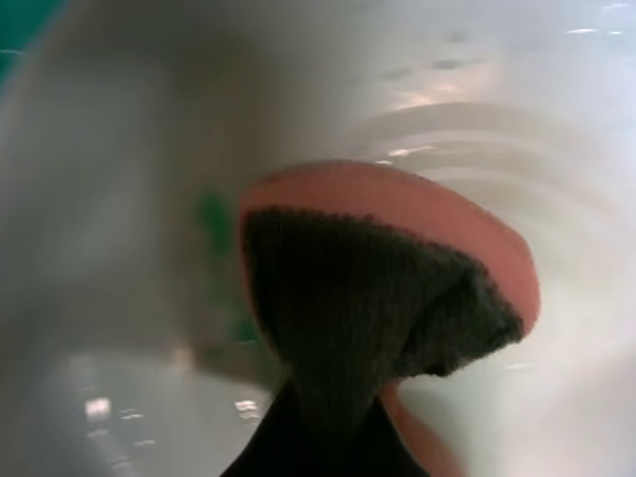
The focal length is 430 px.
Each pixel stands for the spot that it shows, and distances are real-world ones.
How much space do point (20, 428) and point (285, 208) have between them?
0.083 metres

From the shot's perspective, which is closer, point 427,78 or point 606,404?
point 427,78

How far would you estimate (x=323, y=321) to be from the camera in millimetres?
73

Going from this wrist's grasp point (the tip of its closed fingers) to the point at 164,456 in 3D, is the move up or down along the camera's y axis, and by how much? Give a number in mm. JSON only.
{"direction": "down", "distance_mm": 20}

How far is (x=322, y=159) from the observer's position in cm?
8.5

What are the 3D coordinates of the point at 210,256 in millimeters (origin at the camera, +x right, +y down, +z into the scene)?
(-23, 4, 92)

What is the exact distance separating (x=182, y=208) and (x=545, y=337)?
0.086 metres

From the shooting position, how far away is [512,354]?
9.8 centimetres

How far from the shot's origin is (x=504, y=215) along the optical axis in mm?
89

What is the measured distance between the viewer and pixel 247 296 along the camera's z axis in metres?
0.094

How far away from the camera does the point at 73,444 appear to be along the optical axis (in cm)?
10.3

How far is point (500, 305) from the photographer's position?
9.1 cm

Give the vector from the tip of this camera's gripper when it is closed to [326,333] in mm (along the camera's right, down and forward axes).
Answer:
(0, -18, -23)

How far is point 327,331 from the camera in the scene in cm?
7.3

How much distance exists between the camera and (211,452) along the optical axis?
10.5 cm

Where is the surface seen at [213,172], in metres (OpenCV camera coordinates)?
(-0.021, -0.013, 0.086)

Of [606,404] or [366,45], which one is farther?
[606,404]

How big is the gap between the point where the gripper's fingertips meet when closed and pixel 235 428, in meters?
0.025

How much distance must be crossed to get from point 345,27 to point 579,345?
3.42 inches

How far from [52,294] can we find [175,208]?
0.111 ft

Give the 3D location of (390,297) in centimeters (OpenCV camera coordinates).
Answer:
(1.2, 1.0, 7.4)

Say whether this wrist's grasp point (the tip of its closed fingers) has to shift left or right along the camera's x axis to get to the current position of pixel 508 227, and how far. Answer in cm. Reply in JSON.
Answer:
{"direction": "right", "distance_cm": 3.9}

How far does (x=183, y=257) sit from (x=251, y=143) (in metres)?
0.028

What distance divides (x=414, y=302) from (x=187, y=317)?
50 mm
